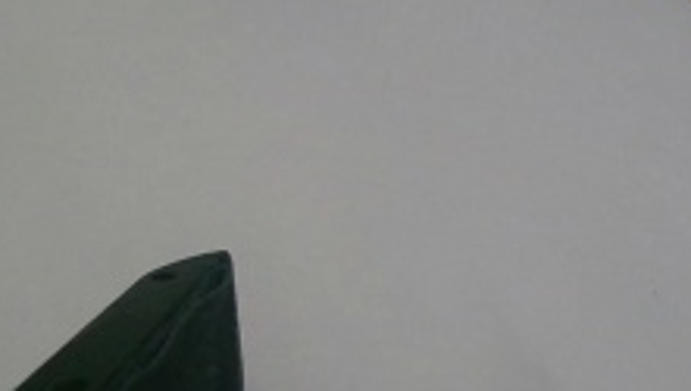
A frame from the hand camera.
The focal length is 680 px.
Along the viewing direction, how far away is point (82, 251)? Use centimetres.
About 16.9 cm.
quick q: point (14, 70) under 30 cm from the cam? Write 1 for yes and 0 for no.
1
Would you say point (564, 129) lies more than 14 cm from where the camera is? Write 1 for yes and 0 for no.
1
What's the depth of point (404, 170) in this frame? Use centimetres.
Maybe 22.0 cm.
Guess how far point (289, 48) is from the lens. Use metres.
0.254 m, roughly.
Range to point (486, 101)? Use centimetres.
26.3 cm, roughly.
